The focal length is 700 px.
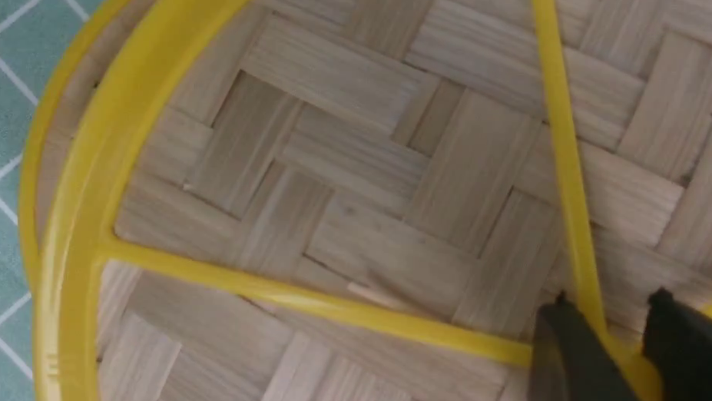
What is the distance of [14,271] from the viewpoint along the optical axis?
313 mm

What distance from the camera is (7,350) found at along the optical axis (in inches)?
12.25

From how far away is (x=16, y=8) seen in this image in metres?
0.315

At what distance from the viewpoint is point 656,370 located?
106 millimetres

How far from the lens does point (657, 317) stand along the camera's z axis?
0.342ft

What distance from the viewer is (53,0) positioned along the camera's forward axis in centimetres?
31.7

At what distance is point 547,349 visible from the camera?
0.101 m
